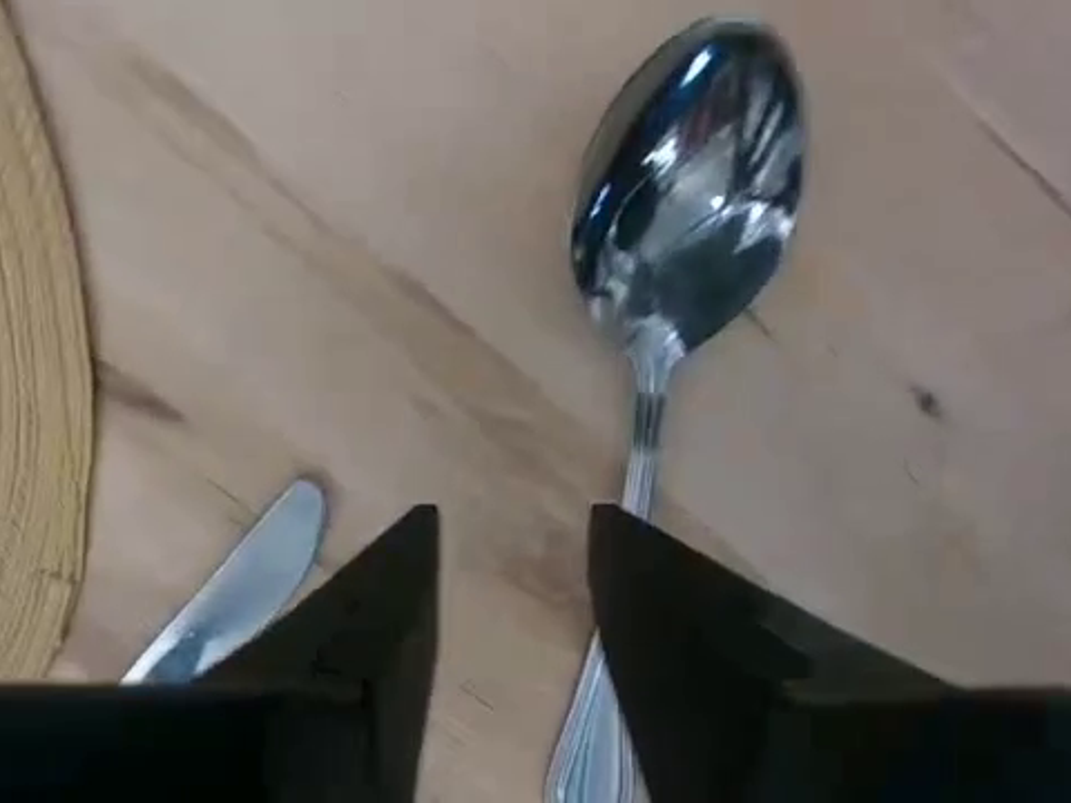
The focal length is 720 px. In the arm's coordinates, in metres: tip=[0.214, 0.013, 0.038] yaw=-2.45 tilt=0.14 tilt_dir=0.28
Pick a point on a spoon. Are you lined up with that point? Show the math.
Spoon: pixel (688, 146)
Going straight down, the gripper lands at: (524, 427)
Offset right in the image: about 0.025 m
Offset up in the image: about 0.056 m
Image right, in the arm's axes = (cos(yaw), sin(yaw)) = (cos(-2.45), sin(-2.45)) = (-0.770, -0.638)
Image up, in the arm's axes = (-sin(yaw), cos(yaw)) = (0.638, -0.770)
Move = offset right * image right + offset up * image up = 0.025 * (-0.770, -0.638) + 0.056 * (0.638, -0.770) = (0.016, -0.059) m
Target = tip + move = (0.214, 0.013) + (0.016, -0.059) = (0.230, -0.046) m
Distance to move = sqrt(0.016^2 + (-0.059)^2) = 0.061 m
Lined up (within 0.02 m)? 0.061 >= 0.02, so no
